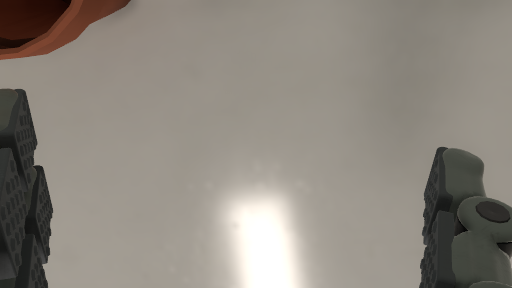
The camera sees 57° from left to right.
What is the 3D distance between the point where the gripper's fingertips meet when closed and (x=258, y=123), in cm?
11.2

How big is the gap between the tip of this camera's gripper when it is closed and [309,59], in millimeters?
113

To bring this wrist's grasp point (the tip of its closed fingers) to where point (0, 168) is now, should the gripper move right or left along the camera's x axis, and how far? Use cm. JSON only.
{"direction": "left", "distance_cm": 4.8}

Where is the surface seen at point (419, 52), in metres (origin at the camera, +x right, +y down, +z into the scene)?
(0.080, -0.045, 0.231)

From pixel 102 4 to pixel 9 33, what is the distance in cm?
5.0

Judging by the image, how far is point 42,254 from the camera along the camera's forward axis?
0.133 m

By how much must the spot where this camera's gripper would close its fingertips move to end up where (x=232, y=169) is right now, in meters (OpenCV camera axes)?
(-0.007, 0.009, 0.121)

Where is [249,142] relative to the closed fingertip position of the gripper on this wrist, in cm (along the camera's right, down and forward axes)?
(0.2, -0.7, 11.5)

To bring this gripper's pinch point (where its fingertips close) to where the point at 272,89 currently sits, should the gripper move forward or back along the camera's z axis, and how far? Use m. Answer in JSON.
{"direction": "forward", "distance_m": 0.104}

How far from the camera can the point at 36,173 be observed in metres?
0.143

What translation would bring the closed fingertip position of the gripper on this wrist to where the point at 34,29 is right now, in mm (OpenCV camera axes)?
(-95, -58, 70)

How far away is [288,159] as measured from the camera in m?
0.259

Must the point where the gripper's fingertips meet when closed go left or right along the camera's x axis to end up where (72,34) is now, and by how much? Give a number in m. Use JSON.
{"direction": "left", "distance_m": 0.067}

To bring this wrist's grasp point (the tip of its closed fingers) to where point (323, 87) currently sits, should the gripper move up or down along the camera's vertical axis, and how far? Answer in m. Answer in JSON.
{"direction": "up", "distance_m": 0.035}

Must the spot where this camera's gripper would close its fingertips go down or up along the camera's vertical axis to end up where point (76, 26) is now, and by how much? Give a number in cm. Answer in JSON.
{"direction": "up", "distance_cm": 5.2}

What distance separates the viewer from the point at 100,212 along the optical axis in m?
0.291

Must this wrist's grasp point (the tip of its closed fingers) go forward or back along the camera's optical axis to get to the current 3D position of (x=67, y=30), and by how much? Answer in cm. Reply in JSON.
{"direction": "forward", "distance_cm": 3.6}

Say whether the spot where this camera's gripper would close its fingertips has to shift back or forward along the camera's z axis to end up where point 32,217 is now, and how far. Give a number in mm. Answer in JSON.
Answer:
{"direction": "back", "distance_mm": 19}

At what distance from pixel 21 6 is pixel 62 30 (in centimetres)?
7.3

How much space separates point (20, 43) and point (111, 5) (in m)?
0.044
